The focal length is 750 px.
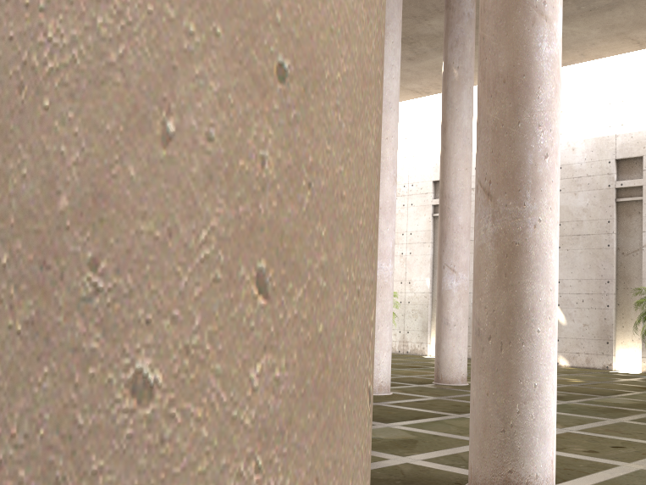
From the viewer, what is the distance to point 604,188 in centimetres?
2616

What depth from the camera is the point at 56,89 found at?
2.72ft

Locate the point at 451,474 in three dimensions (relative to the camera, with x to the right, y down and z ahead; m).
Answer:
(1.33, 2.39, 7.64)

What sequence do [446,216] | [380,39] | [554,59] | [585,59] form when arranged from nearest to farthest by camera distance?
[380,39] → [554,59] → [446,216] → [585,59]

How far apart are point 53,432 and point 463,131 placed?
1833 centimetres

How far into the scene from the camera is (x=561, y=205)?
89.5 ft

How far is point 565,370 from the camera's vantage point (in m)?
24.4

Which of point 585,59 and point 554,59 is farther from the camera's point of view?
point 585,59

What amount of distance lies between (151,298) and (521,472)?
636 cm

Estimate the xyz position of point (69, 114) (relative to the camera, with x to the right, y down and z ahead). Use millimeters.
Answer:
(-273, -137, 828)

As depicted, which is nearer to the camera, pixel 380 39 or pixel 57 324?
pixel 57 324

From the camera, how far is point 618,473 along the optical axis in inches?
311

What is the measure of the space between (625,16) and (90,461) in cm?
2364

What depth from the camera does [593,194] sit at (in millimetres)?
26422

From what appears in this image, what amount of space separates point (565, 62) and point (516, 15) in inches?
794

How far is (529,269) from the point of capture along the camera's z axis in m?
6.72

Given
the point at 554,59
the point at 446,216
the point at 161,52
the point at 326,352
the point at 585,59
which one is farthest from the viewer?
the point at 585,59

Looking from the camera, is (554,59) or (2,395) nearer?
(2,395)

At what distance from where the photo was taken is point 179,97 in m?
0.86

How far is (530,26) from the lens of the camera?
6926 mm

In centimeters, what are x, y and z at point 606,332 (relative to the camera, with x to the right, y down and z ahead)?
(985, 313, 2559)

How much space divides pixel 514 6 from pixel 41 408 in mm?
6938

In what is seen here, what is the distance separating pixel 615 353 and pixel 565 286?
2.96m
